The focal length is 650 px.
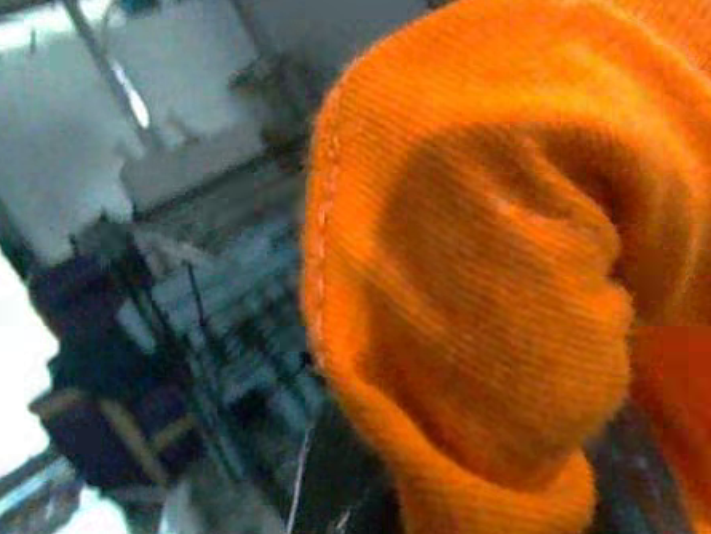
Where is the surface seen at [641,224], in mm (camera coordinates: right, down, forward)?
(27, -4, 58)

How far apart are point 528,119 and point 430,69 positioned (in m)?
0.01

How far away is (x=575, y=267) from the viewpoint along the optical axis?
0.05 m

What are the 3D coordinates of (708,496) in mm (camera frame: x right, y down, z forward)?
(47, 31, 83)

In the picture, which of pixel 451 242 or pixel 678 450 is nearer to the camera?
pixel 451 242

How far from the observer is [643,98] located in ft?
0.19

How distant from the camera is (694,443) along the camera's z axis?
8.2 cm

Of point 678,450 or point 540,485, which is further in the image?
point 678,450

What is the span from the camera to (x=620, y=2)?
0.210 feet

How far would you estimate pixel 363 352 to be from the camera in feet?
0.20

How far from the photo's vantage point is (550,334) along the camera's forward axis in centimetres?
5.3

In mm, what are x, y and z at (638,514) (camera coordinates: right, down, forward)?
(27, 23, 59)

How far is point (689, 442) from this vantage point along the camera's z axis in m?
0.08

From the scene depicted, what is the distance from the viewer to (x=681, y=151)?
59mm

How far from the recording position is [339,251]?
0.06 metres

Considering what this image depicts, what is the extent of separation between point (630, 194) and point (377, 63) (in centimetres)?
2.6

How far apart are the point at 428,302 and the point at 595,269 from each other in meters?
0.01

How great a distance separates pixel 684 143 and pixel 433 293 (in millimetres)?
29

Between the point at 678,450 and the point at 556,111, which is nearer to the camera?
the point at 556,111
